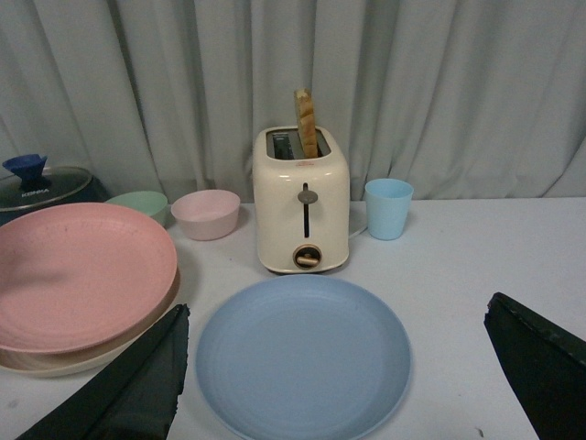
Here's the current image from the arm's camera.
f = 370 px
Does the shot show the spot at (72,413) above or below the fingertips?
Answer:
below
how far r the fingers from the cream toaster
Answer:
~34.7 cm
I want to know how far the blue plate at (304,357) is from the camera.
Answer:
~39.3 cm
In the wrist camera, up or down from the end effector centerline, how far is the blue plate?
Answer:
25.1 cm down
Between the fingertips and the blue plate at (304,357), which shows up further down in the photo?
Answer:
the blue plate at (304,357)
